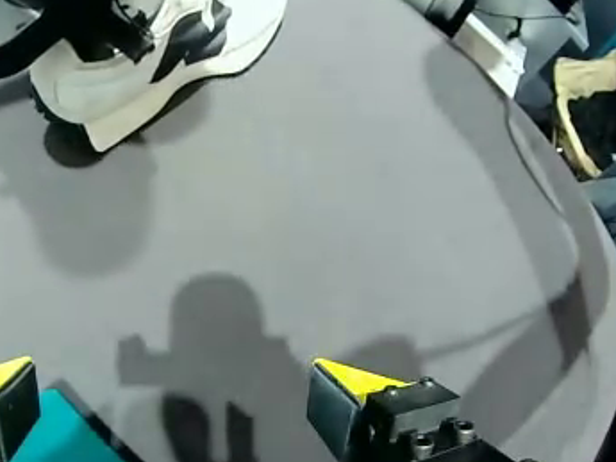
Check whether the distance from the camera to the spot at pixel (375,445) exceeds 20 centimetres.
Nope
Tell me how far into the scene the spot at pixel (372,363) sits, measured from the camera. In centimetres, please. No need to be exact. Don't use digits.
Thirty-one centimetres
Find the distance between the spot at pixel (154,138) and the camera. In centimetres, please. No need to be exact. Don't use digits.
Thirty centimetres
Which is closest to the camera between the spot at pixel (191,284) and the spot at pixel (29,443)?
The spot at pixel (29,443)
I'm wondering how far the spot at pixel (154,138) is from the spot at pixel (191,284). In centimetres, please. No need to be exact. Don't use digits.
Thirteen centimetres
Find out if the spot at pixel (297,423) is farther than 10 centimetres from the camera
Yep
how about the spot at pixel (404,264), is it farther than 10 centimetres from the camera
Yep
